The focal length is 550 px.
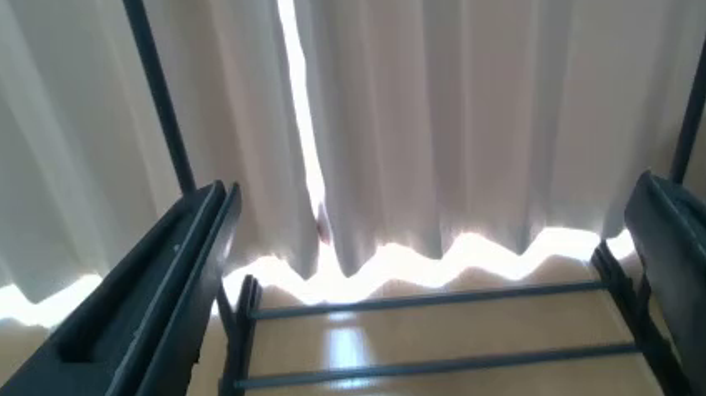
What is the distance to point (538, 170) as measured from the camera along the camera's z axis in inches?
40.49

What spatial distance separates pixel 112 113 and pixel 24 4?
0.679 feet

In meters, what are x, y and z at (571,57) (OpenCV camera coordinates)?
(0.374, -0.241, 0.916)

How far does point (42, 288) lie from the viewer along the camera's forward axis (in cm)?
118.1

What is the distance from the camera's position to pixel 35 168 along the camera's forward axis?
1.044 metres

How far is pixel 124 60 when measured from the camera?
0.916 m

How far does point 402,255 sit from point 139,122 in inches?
22.26

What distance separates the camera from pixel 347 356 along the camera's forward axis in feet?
3.265

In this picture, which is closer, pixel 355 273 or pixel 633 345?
pixel 633 345

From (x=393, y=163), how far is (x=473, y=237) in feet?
0.852

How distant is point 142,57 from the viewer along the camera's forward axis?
68.8 cm

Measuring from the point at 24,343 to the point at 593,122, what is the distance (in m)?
1.202

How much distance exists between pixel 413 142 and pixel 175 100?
41.0 cm

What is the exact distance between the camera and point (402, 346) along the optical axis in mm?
998

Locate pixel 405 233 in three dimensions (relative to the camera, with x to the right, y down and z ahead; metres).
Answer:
(0.108, 0.072, 1.121)

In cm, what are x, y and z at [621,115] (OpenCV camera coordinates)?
(49.1, -15.2, 97.1)

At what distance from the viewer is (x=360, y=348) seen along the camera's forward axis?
1006 mm

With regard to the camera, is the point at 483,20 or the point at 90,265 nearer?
the point at 483,20

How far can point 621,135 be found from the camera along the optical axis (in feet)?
3.257

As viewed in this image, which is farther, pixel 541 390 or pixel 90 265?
pixel 90 265

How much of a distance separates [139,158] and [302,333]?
1.468 ft
